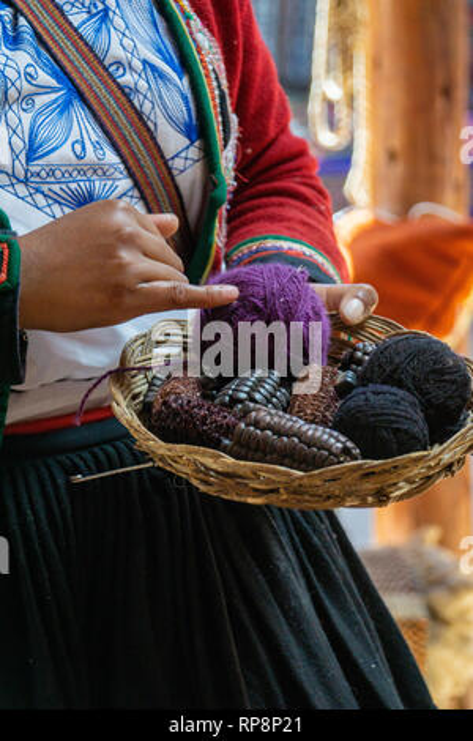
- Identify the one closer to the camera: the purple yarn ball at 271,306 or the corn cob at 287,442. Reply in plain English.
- Looks like the corn cob.
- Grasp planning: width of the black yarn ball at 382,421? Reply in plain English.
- Roughly 0.071 m.
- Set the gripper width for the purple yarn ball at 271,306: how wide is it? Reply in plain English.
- Probably around 0.092 m.
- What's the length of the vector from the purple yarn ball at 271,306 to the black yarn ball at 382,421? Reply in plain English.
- Somewhere around 0.163 m.
